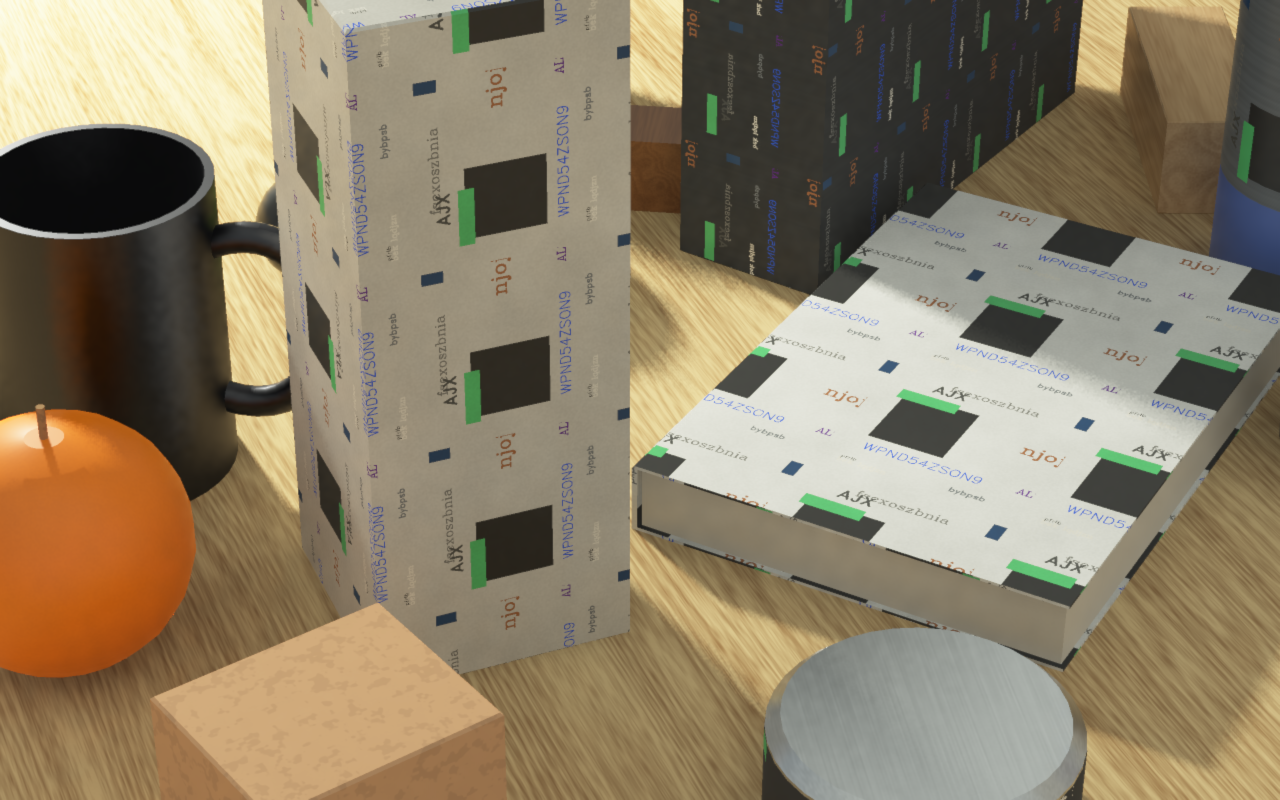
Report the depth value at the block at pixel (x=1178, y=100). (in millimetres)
1061 mm
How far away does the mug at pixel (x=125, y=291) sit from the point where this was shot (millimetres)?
859 mm
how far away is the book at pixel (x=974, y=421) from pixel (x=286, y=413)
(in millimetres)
225 mm
